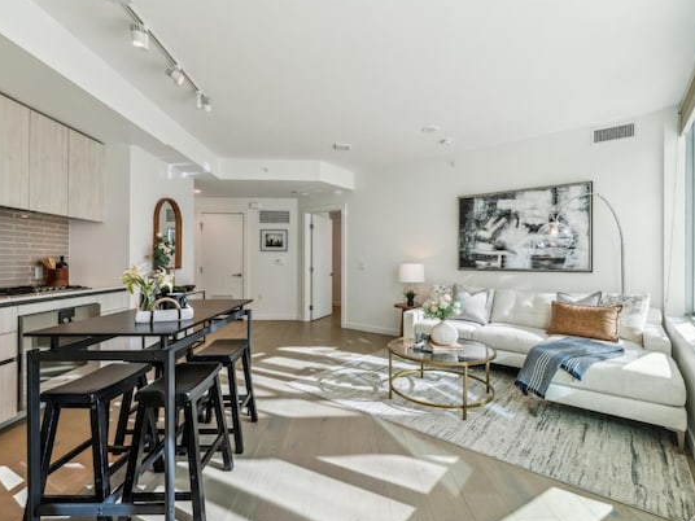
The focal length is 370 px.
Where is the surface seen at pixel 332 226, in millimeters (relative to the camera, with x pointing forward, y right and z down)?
(8328, -319, -767)

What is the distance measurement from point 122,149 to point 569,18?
4.11 m

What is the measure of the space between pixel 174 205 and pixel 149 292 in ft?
10.5

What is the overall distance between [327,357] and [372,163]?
9.74 ft

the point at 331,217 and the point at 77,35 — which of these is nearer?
the point at 77,35

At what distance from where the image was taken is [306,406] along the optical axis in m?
2.98

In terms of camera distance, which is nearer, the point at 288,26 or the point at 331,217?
the point at 288,26

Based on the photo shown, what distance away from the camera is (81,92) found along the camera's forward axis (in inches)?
108

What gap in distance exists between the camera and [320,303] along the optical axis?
7.25m

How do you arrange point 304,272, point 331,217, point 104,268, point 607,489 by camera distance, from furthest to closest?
point 331,217 → point 304,272 → point 104,268 → point 607,489

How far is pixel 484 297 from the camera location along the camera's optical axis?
4303 mm

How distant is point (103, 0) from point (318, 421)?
2970mm

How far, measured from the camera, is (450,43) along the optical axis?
2482 millimetres

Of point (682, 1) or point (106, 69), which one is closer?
point (682, 1)

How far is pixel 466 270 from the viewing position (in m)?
4.87

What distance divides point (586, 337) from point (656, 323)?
749 millimetres

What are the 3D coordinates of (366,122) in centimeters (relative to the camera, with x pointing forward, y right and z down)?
(395, 21, -147)

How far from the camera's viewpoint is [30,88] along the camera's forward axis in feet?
8.87

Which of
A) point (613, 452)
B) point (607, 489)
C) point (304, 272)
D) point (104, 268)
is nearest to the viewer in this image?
point (607, 489)

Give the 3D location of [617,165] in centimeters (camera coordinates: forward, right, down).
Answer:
(375, 283, -99)

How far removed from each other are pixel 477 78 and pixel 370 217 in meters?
3.18

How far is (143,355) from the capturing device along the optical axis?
162 cm

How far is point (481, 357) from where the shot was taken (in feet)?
9.37
